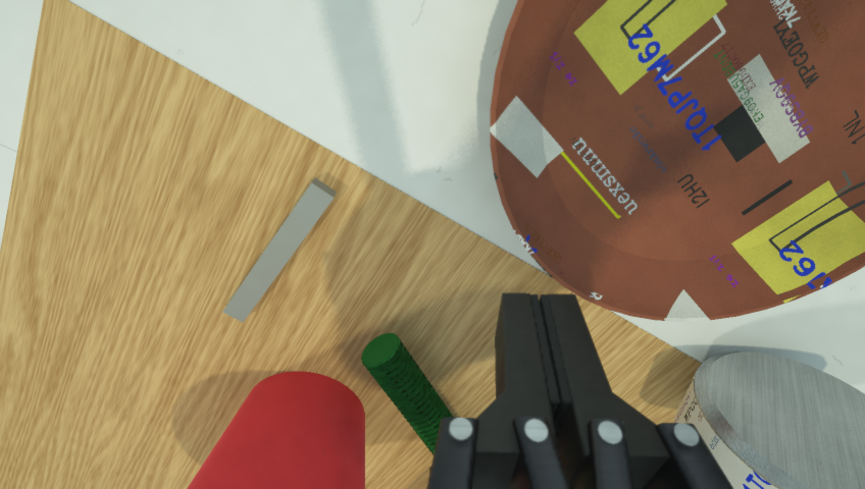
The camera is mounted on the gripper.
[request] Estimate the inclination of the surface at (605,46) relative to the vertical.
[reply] About 90 degrees.
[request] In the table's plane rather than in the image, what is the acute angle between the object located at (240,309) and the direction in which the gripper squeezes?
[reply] About 52 degrees.
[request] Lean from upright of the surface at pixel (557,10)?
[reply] About 54 degrees.
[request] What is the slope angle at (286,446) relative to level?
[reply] About 83 degrees.
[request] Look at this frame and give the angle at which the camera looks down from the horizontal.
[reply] About 61 degrees.
